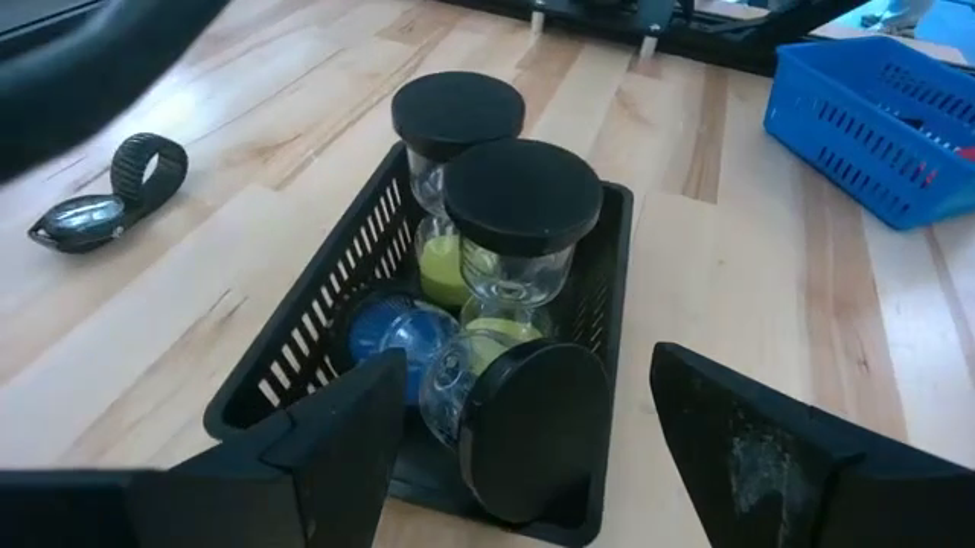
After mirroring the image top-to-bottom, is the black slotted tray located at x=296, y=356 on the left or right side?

Left

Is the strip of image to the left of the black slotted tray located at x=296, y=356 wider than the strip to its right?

No

